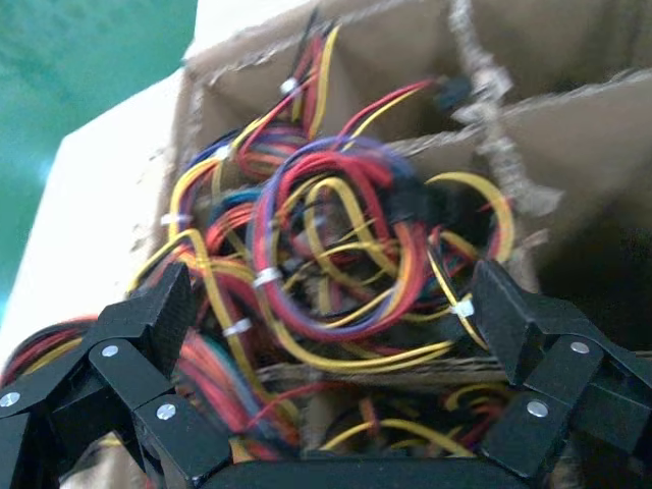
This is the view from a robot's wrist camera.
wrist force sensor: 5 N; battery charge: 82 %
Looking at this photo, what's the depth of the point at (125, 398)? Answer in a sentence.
The camera is 0.087 m from the point at (125, 398).
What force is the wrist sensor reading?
The wrist force sensor reads 5 N.
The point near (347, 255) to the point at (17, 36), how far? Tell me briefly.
Around 3.098 m, point to point.
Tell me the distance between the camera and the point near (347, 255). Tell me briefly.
0.190 m, roughly.
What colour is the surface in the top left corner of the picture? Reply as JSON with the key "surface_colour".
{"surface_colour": "green"}
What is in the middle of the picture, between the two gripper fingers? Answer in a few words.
A coiled bundle of coloured wires
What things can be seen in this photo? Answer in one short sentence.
There are bundles of coloured wires, cardboard with divided compartments, and a black gripper.
